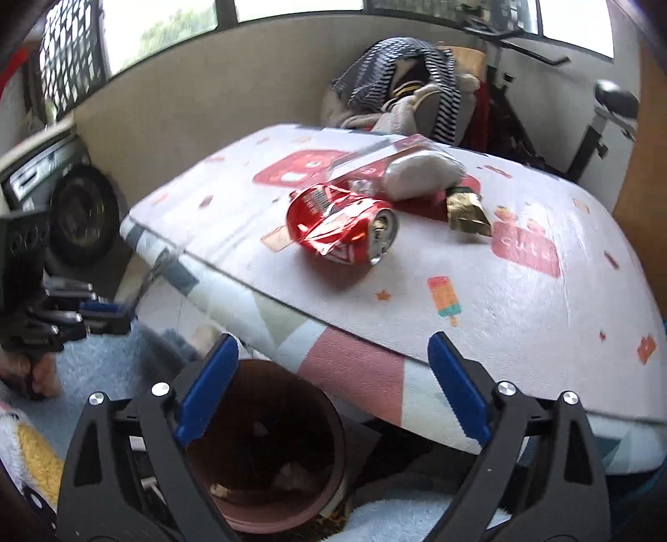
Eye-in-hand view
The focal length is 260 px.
foreground pick, the gold wrapper vs the spot at (194, 197): gold wrapper
crushed red can visible: yes
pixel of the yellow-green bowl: can't see any yellow-green bowl
the white wad seen at (421, 171) to the spot at (347, 242) straight line (cm): 15
the spot at (447, 370) / the spot at (262, 215) distance (cm): 32
distance the spot at (263, 322) to the spot at (429, 313) (cm): 14
